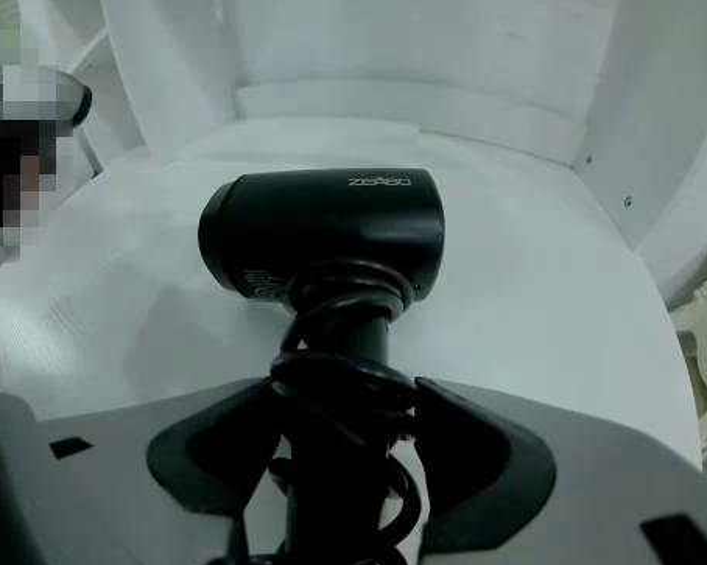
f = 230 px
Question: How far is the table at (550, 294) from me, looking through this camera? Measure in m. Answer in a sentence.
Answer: Looking through the camera, the table at (550, 294) is about 0.157 m away.

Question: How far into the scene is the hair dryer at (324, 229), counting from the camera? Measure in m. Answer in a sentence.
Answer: Relative to the camera, the hair dryer at (324, 229) sits at a depth of 0.104 m.

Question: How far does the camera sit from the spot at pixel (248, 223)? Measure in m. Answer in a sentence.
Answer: The z-distance from the camera to the spot at pixel (248, 223) is 0.107 m.

